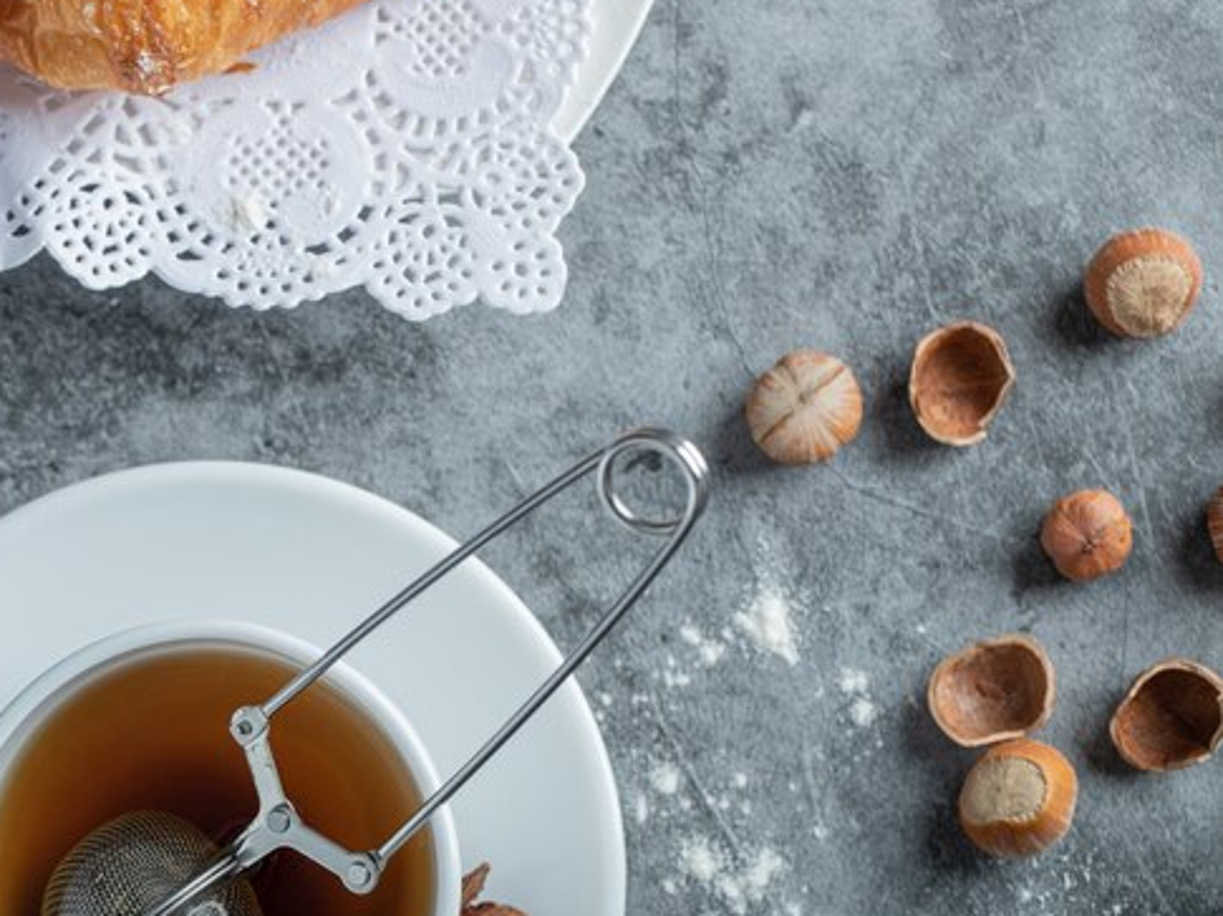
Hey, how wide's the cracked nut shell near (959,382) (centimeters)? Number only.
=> 1.8
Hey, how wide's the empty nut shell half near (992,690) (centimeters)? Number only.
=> 2.3
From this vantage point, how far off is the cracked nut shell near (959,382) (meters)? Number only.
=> 0.533
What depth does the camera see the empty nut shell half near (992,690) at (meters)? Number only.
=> 0.527
